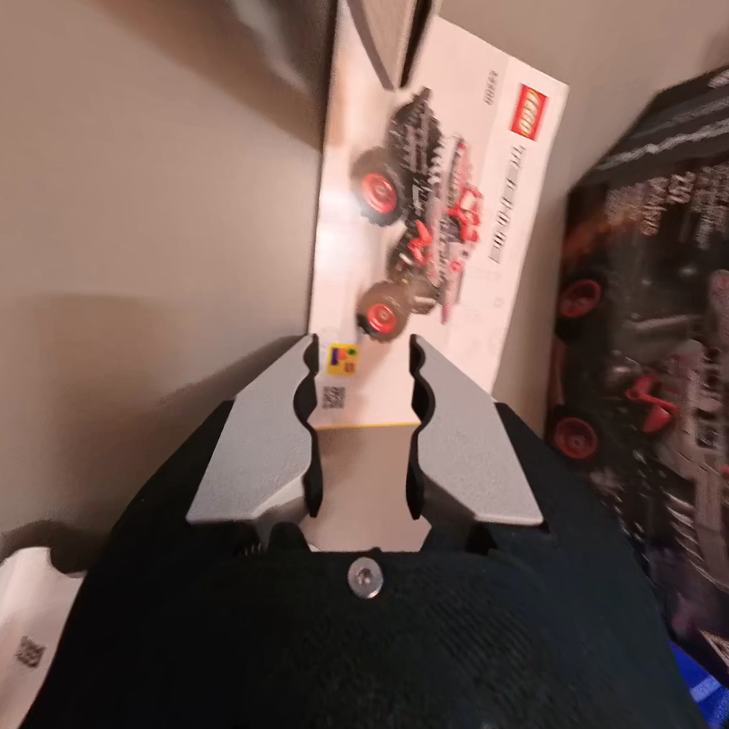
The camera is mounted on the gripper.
whats closer to the camera the spot at pixel (494, 186) or the spot at pixel (281, 203)
=> The spot at pixel (281, 203).
What's the straight distance from the spot at pixel (564, 323) over to the booklet at (434, 197)?
=> 0.127m.
Could you figure out which of the spot at pixel (153, 325) and the booklet at (434, 197) is farther away?
=> The booklet at (434, 197).
The spot at pixel (564, 323) further away than the spot at pixel (193, 289)?
=> Yes.
Tell me the distance between the spot at pixel (193, 21) and the spot at pixel (153, 325).
=> 0.114m.
